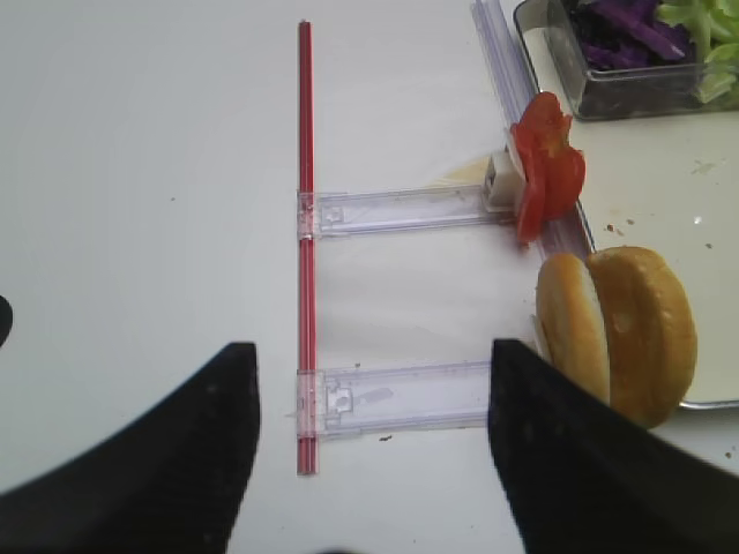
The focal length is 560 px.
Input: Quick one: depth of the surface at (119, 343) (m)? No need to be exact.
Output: 0.36 m
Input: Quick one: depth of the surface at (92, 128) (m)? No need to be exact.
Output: 0.47 m
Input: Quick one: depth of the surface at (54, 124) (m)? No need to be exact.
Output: 0.47 m
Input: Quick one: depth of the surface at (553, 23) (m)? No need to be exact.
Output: 0.47 m
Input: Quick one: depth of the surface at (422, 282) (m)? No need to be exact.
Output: 0.37 m
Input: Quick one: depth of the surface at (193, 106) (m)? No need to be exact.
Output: 0.47 m
